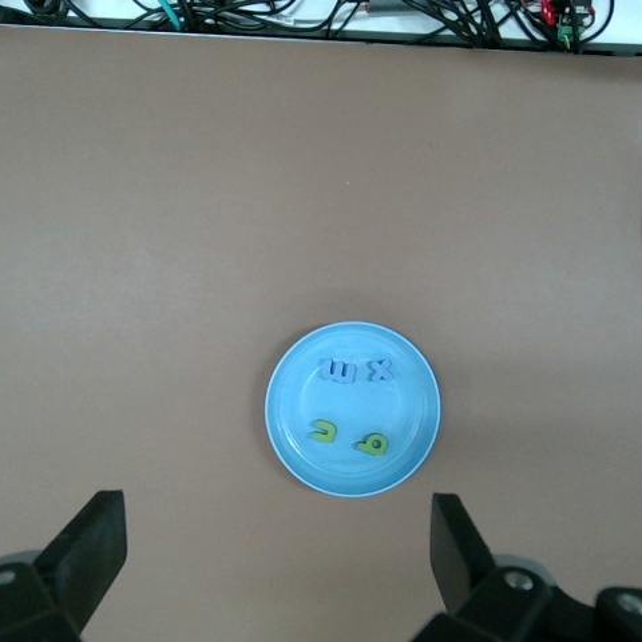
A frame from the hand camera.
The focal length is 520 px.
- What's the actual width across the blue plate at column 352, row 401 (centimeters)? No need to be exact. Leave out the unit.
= 20
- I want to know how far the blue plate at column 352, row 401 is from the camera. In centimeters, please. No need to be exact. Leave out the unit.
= 61
